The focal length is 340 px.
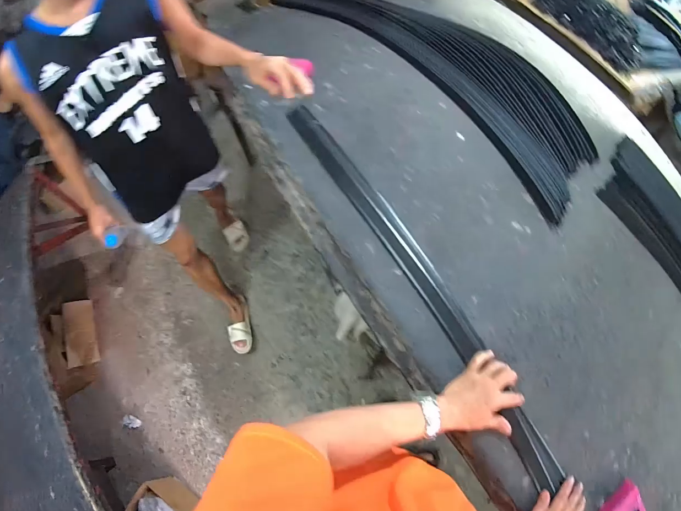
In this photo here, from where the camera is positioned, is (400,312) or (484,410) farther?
(400,312)

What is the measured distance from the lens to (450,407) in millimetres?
447

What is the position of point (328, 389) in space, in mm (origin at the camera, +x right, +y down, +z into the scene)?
(-53, 524, 1265)

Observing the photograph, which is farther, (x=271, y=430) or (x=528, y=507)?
(x=528, y=507)

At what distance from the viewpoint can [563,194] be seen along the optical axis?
2.091ft

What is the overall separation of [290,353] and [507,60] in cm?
132.3

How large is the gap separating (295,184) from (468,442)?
0.60 m

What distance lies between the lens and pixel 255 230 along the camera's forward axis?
60.60 inches

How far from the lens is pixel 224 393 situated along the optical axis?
1.26 meters

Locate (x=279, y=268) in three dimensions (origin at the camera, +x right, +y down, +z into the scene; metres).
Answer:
(-0.269, 0.054, 1.474)

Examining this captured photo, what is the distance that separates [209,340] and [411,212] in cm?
107.4

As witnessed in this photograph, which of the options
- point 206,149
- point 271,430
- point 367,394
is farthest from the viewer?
point 367,394

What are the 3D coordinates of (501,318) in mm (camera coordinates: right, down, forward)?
(287, 108, 551)

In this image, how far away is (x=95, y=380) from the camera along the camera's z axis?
117.2 cm

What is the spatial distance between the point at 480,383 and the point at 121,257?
1.71 metres

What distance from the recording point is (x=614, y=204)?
0.64 m

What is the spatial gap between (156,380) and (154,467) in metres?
0.41

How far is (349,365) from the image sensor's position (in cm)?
132.2

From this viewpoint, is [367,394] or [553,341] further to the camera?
[367,394]

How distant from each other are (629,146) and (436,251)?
78.2 centimetres

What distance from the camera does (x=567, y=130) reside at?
0.71 metres

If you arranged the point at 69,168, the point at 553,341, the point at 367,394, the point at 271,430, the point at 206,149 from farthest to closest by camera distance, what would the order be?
the point at 367,394 > the point at 206,149 > the point at 69,168 > the point at 553,341 > the point at 271,430

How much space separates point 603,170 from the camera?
0.68 meters
